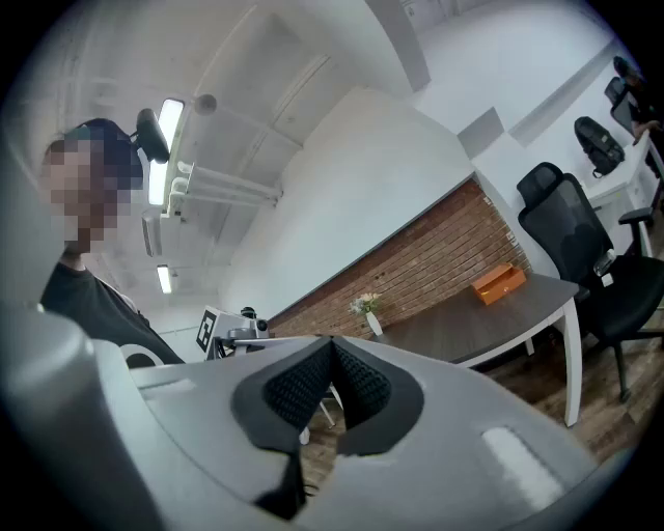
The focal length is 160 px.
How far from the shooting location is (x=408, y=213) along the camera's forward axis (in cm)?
109.6

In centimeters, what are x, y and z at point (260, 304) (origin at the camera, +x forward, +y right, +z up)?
(244.3, -120.1, -70.5)

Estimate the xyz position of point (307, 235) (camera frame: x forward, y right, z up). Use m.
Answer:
(1.723, -0.282, 0.294)

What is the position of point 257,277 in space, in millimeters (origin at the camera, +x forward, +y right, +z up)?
(2449, -1242, -251)

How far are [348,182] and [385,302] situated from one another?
1173 mm

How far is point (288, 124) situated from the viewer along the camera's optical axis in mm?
1475

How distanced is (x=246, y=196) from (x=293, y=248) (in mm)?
914

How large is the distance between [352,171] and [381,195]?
1.312 feet

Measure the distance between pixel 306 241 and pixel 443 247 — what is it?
1.333 meters

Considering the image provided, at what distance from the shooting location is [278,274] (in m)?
2.076

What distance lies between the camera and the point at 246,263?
2695 mm

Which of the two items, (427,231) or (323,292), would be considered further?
(323,292)

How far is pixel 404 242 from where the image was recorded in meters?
1.249

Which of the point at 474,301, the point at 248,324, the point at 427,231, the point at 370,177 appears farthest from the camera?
the point at 370,177

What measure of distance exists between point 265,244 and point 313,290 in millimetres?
1116

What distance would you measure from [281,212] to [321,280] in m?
1.099

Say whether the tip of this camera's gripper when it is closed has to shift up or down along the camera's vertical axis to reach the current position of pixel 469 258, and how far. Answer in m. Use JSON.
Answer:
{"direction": "up", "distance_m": 0.079}

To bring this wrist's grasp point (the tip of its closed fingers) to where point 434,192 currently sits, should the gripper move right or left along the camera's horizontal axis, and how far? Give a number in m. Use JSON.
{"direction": "right", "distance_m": 0.740}

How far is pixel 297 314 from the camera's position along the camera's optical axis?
2.103 m

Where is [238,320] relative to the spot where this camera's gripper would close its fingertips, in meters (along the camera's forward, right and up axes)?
(0.090, -0.128, -0.031)

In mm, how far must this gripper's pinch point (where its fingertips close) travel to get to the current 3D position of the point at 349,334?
1678

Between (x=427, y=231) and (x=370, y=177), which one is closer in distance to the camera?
(x=427, y=231)

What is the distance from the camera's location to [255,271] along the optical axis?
2.476 metres

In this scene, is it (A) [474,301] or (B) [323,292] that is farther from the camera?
(B) [323,292]

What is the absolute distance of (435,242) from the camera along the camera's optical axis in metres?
1.098

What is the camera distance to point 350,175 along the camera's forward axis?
1374 mm

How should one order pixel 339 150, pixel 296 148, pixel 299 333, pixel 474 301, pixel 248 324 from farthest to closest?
pixel 299 333 → pixel 296 148 → pixel 339 150 → pixel 474 301 → pixel 248 324
